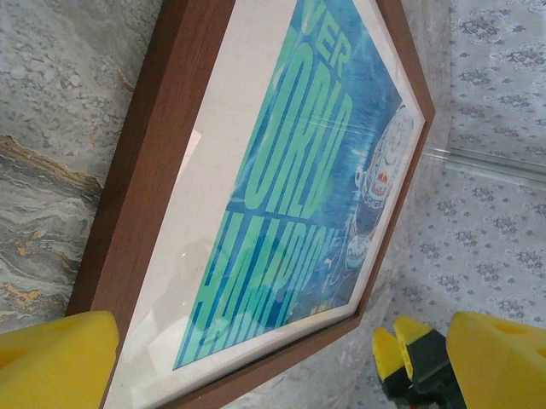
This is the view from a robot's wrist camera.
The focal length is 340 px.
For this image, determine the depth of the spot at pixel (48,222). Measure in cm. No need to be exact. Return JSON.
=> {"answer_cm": 12}
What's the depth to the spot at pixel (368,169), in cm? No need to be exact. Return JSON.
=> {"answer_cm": 36}
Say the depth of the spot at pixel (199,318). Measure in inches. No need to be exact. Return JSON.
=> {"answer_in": 8}
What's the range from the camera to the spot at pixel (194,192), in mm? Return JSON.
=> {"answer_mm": 169}
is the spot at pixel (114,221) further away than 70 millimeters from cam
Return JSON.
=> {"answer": true}
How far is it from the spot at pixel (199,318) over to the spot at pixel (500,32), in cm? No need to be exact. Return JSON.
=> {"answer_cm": 53}
